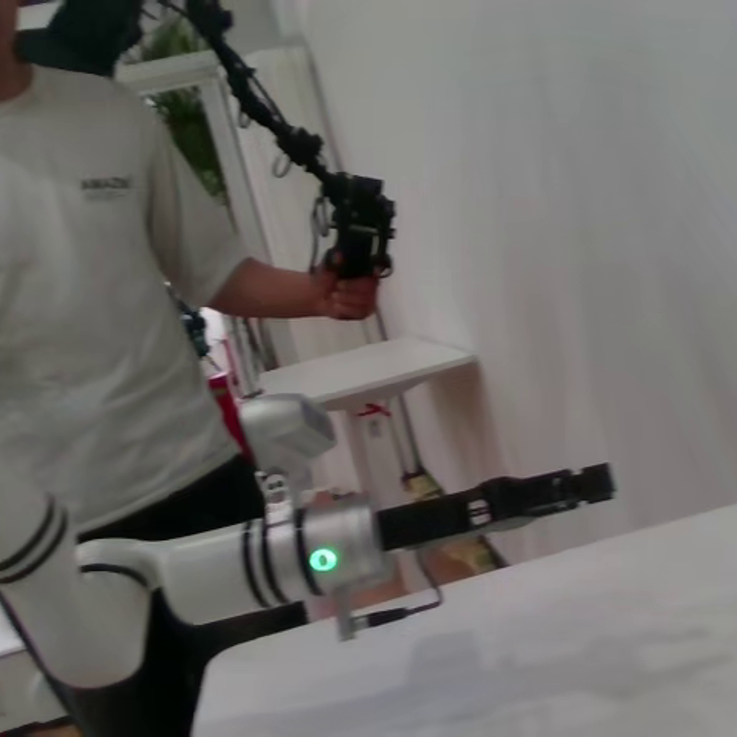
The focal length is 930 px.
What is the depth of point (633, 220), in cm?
117.0
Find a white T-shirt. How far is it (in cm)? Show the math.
Pixel: (89, 208)
Edges: (109, 82), (109, 522)
Size in the image = 522 − 82 = 440 px
Real size ≈ 54.2 cm
Distance from the camera = focal length × real size ÷ size in the image = 930 × 54.2 ÷ 440 = 114.6 cm
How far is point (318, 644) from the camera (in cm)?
81.6
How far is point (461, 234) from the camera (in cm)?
197.7
